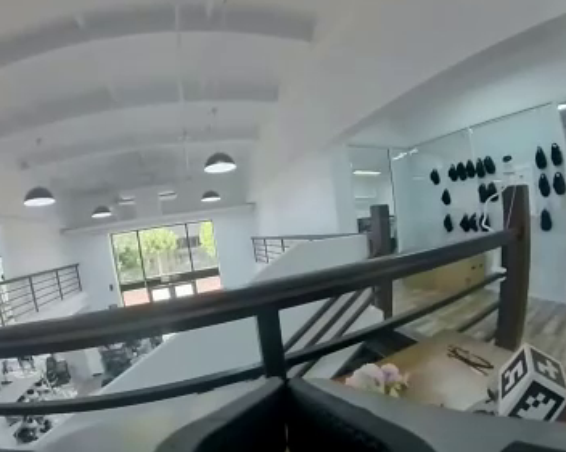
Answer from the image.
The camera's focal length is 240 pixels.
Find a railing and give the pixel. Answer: (248, 309)
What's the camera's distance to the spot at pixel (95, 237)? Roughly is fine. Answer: About 5.1 meters.
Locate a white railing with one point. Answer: Not in view.
